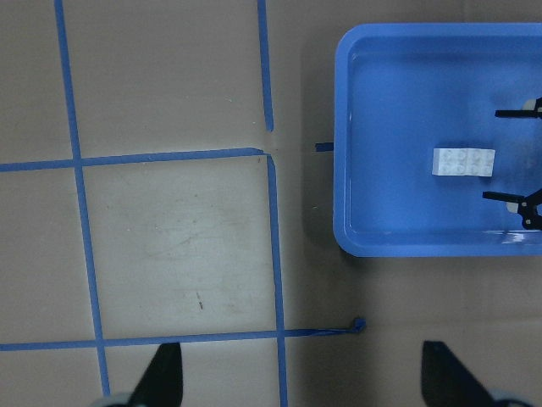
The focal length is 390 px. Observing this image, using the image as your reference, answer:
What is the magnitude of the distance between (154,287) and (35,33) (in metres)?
0.34

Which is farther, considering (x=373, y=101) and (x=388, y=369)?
(x=388, y=369)

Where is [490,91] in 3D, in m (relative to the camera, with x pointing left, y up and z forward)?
(-0.260, 0.133, 0.470)

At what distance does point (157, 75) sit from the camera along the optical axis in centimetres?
47.4

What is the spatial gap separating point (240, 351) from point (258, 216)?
0.602 ft

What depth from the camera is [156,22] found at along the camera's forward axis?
0.47m

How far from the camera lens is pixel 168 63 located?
0.47 meters

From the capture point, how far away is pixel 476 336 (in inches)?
20.26

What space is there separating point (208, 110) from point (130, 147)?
0.353 ft

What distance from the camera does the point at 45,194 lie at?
0.50 meters

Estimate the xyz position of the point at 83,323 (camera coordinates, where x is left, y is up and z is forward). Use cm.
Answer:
(25.4, -16.0, 51.8)

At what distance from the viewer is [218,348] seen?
1.709 ft

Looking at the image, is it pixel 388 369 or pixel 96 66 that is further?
pixel 388 369

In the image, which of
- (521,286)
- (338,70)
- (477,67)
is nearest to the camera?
(338,70)

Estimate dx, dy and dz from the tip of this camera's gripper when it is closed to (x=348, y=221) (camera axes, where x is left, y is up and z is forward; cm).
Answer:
(-7.9, 3.5, 32.4)

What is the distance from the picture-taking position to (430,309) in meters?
0.51

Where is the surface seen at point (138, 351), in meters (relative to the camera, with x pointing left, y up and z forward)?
(0.182, -0.198, 0.523)

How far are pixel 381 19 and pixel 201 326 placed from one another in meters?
0.44

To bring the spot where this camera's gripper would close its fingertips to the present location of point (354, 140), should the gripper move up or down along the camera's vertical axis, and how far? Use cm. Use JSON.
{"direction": "up", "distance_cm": 13.5}

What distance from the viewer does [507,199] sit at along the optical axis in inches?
17.93

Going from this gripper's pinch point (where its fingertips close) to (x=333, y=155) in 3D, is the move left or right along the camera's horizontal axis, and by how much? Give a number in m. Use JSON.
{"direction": "right", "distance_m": 0.061}

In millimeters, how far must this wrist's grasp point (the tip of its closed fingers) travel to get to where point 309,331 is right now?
374

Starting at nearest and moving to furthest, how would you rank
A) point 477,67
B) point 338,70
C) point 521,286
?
point 338,70, point 477,67, point 521,286

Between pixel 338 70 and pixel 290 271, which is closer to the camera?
pixel 338 70

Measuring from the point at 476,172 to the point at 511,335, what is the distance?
0.23 metres

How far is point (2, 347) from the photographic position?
0.52 m

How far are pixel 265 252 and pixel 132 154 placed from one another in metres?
0.21
